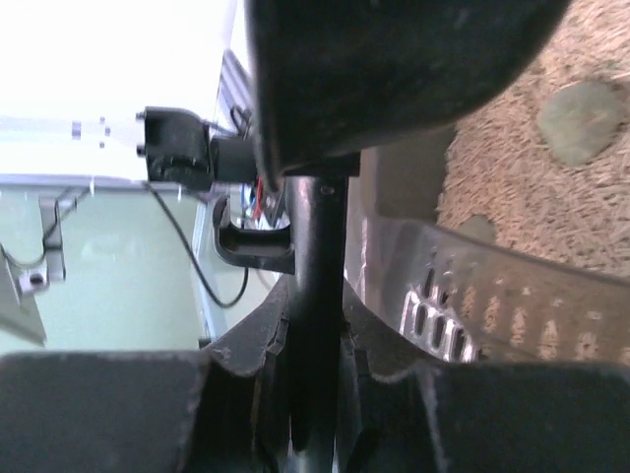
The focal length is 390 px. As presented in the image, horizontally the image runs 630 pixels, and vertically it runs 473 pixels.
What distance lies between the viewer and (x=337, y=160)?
7.6 centimetres

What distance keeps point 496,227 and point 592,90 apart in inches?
2.61

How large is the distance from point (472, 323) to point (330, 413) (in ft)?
0.219

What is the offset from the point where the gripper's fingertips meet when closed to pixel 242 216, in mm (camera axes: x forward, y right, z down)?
(426, -111, -47)

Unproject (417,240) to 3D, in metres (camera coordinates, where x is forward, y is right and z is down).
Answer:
(0.164, 0.043, 0.002)

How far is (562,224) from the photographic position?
159 millimetres

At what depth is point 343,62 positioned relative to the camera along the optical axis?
0.057 metres

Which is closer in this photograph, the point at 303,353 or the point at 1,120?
the point at 303,353

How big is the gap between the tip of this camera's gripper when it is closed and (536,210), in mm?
104

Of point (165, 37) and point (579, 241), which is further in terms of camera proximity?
point (165, 37)

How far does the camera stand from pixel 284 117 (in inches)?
2.45

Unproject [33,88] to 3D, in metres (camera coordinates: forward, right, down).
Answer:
(0.635, -0.475, -0.247)

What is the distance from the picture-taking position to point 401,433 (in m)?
0.045

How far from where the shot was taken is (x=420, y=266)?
0.528ft

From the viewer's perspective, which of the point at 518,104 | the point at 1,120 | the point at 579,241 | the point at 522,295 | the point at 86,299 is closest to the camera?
the point at 522,295

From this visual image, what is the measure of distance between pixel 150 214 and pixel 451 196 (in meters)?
0.781

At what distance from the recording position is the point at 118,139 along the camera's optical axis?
418 millimetres

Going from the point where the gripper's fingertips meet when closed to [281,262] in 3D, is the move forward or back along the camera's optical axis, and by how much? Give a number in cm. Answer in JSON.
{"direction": "back", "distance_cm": 5.9}

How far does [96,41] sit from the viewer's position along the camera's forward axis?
623 millimetres

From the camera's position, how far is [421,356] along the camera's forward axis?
79mm

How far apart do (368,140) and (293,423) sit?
77 mm

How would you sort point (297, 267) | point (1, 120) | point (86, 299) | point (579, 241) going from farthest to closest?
point (86, 299)
point (1, 120)
point (579, 241)
point (297, 267)

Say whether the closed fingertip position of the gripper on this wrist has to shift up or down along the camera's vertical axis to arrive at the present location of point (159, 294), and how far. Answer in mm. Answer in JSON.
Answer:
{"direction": "down", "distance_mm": 127}

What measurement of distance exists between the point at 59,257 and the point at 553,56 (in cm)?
93.2

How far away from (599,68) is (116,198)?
0.840m

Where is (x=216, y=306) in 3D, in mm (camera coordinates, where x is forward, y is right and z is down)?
(783, -208, 143)

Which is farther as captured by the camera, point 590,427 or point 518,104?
point 518,104
